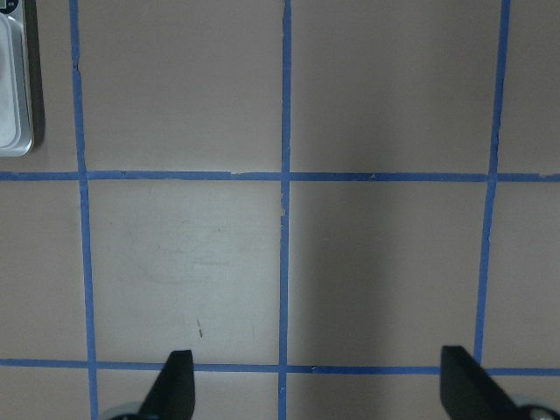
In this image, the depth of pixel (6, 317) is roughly fifty-one centimetres.
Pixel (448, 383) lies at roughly fourteen centimetres from the camera.
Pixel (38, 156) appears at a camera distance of forty-eight centimetres.
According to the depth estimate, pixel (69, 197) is forty-nine centimetres from the camera.
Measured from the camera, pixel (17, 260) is fifty centimetres away.
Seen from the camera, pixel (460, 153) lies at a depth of forty-seven centimetres.
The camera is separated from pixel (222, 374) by fifty-one centimetres.
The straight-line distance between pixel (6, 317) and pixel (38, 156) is twenty-one centimetres.
